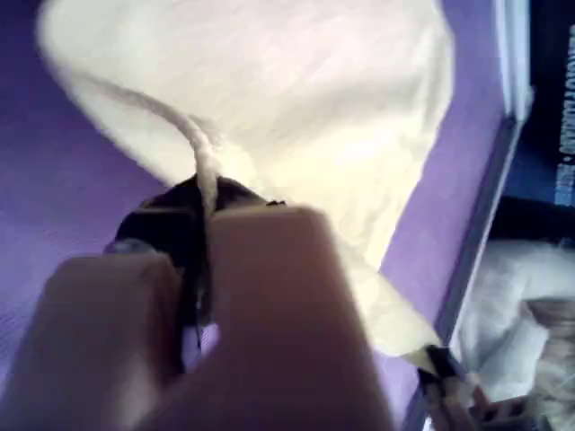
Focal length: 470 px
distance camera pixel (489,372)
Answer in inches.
30.6in
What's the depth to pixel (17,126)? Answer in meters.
0.127m
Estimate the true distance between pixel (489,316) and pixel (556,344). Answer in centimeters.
13.6cm
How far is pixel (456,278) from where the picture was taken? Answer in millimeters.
590mm
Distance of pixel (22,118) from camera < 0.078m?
nope
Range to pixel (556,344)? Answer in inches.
31.6in
